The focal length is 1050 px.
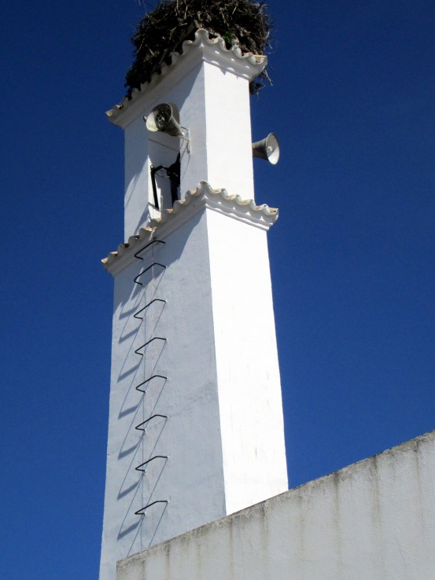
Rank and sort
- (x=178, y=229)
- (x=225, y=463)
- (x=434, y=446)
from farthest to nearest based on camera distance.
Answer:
1. (x=178, y=229)
2. (x=225, y=463)
3. (x=434, y=446)

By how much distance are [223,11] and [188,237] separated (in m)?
4.05

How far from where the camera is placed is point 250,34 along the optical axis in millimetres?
15127

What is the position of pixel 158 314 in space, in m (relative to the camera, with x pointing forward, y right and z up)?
(12.60, -0.71, -0.30)

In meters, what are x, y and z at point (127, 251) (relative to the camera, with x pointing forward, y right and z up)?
(13.52, -1.16, 0.49)

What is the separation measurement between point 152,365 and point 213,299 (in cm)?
116

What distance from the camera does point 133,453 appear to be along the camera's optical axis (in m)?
12.0

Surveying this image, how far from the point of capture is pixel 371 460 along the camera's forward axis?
701 centimetres

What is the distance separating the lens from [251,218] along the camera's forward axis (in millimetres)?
12945

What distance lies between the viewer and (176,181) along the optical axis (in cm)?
1434

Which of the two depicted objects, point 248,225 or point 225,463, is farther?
point 248,225

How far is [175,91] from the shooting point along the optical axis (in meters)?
14.4

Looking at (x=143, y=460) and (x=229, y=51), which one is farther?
(x=229, y=51)

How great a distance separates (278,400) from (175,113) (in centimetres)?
440

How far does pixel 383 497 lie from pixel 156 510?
4938 mm

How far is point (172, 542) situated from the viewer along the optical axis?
836 cm

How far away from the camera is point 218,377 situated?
11316mm

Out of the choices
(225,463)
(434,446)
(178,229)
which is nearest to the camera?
(434,446)

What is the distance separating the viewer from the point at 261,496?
10852 millimetres

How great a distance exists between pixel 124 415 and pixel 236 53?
5.22m

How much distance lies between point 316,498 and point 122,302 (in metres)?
6.51

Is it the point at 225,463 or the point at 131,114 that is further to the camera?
the point at 131,114

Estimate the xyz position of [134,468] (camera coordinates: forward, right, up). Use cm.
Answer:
(1192, -96, -205)
